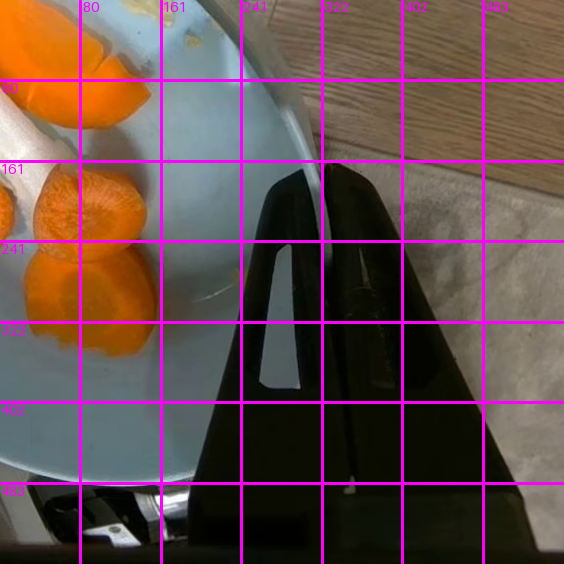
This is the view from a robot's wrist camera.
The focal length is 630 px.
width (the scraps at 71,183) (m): 0.023
